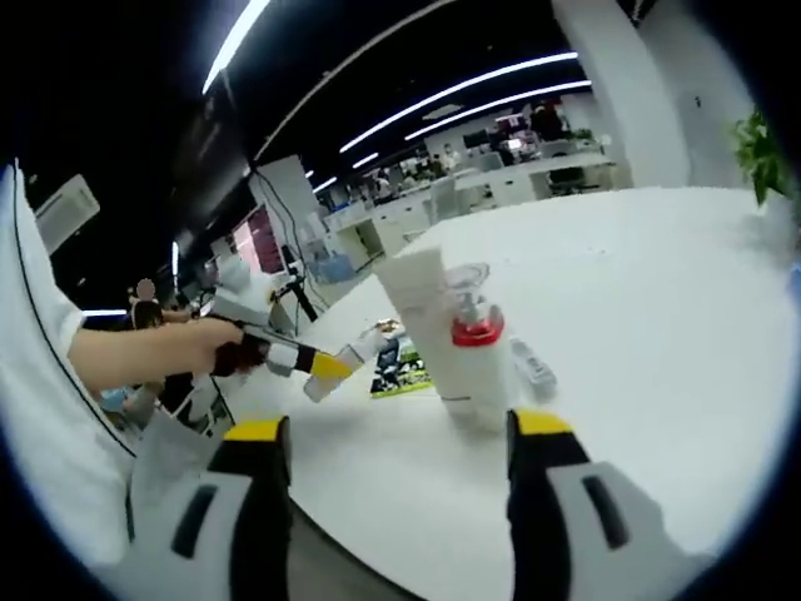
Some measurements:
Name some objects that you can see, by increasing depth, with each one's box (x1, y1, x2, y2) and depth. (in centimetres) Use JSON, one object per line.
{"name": "office chair", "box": [402, 177, 469, 243], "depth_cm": 197.7}
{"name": "office chair", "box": [538, 140, 577, 159], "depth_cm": 247.2}
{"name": "office chair", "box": [548, 153, 599, 197], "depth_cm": 249.0}
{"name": "office chair", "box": [477, 152, 504, 172], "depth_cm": 341.1}
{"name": "black monitor", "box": [463, 129, 489, 149], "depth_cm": 462.2}

